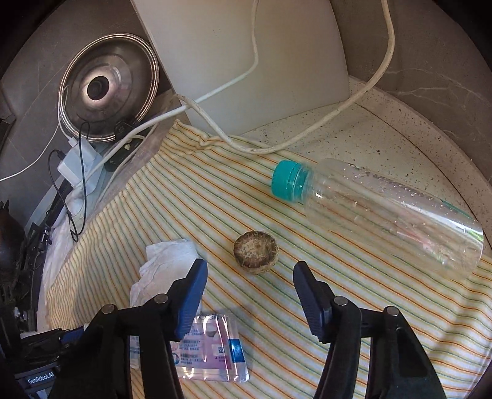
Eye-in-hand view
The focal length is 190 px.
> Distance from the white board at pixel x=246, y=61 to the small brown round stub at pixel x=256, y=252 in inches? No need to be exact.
Measured point to point, the small brown round stub at pixel x=256, y=252 and the white board at pixel x=246, y=61 are 9 inches apart.
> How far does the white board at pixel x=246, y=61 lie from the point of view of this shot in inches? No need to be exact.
The camera sees the white board at pixel x=246, y=61 at a depth of 7 inches.
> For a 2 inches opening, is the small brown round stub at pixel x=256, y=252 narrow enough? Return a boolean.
true
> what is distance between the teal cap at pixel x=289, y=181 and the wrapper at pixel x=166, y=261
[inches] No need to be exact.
The 3D distance between the teal cap at pixel x=289, y=181 and the wrapper at pixel x=166, y=261 comes to 5 inches.
